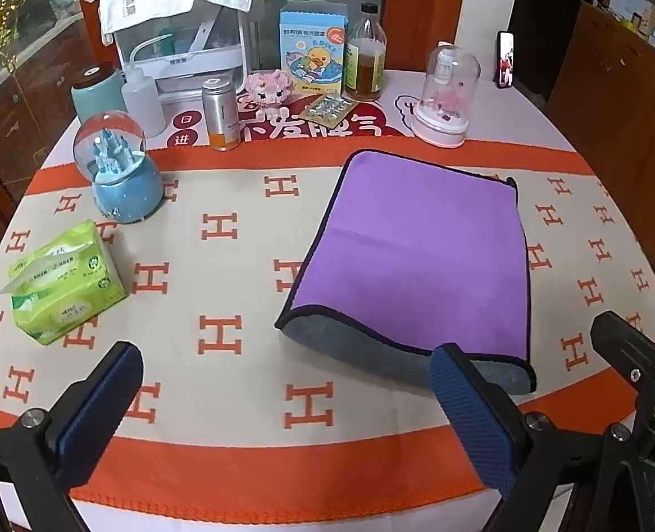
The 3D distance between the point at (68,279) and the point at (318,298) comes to 279 millimetres.
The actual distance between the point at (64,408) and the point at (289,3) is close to 671 millimetres.
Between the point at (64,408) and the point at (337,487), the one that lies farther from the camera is the point at (337,487).
